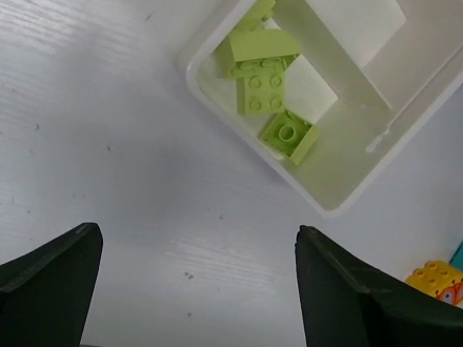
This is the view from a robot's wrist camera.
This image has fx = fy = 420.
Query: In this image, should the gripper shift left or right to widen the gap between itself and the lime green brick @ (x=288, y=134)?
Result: Left.
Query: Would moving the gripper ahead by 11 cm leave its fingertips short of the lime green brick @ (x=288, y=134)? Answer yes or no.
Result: Yes.
